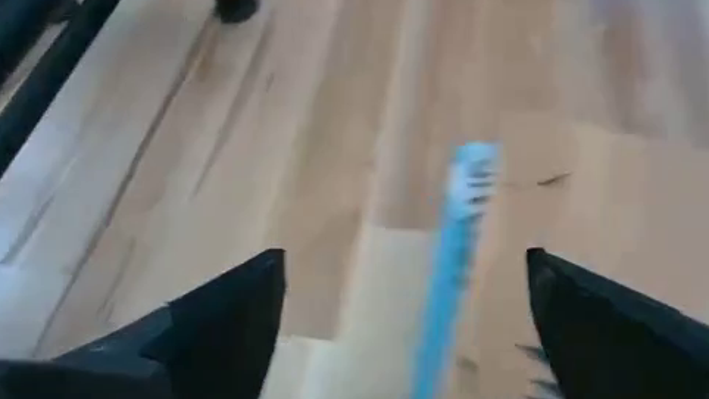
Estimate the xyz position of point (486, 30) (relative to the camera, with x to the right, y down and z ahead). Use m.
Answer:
(0.075, -0.097, 0.268)

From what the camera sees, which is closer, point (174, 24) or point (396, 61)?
point (396, 61)

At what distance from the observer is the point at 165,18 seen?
327 millimetres

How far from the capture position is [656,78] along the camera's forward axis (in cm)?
23.0

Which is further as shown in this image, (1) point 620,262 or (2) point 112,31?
(2) point 112,31

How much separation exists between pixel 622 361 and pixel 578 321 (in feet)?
0.040

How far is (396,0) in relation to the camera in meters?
0.295

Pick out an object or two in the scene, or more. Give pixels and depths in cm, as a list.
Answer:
- thin blue strip [458,261]: 20.0 cm

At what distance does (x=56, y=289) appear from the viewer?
22.9cm

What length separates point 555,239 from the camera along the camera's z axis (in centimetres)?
19.7

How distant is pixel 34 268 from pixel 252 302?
21.3cm

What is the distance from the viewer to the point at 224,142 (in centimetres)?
25.8

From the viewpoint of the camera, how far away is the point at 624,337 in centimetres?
6.9

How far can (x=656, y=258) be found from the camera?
0.608ft

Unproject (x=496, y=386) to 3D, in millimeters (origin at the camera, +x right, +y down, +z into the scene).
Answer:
(52, 68, 173)

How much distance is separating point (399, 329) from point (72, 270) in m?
0.161

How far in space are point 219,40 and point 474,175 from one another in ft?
0.619

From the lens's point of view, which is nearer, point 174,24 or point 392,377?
point 392,377
